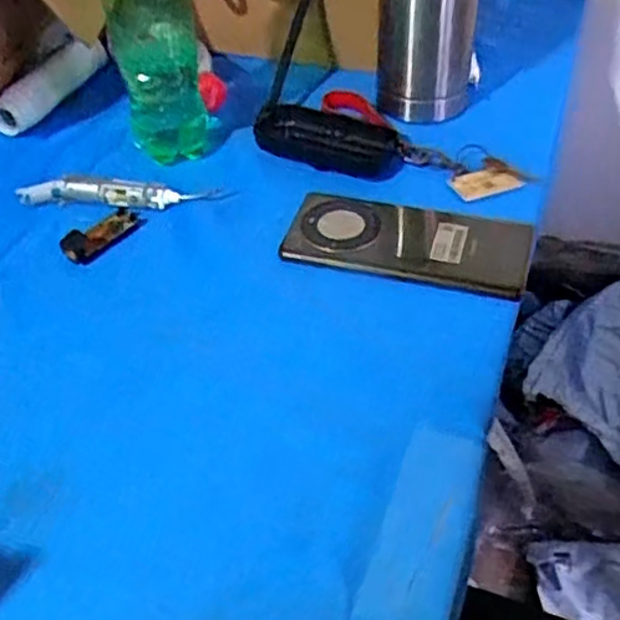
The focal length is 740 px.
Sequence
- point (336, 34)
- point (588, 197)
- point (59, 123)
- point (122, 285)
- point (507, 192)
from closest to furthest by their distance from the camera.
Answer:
point (122, 285)
point (507, 192)
point (59, 123)
point (336, 34)
point (588, 197)

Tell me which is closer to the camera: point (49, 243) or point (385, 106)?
point (49, 243)

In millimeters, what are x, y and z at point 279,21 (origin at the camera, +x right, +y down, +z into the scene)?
(-28, -268, 688)

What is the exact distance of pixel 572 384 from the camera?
989mm

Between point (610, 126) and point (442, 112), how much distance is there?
14.08 inches

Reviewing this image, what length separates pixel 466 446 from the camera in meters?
0.395

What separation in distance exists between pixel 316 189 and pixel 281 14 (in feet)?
0.719

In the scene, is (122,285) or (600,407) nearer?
(122,285)

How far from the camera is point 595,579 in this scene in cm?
94.4

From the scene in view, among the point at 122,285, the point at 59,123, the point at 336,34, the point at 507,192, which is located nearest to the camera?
the point at 122,285

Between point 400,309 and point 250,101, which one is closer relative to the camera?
point 400,309

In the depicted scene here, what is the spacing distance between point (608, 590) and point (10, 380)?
31.85 inches

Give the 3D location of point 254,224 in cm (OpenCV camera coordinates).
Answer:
(-4.0, -6.1, 53.5)

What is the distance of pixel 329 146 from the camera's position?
23.18 inches

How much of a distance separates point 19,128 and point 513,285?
42.6 cm

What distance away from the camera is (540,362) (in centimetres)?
99.6

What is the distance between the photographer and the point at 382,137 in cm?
57.5

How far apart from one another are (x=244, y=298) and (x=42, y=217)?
0.173 m

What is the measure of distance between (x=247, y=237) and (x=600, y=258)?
673 millimetres

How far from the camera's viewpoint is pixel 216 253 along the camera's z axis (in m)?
0.521

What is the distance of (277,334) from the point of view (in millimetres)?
461

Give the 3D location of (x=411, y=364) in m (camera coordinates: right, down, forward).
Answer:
(0.060, 0.032, 0.439)

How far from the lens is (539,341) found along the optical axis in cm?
105.0
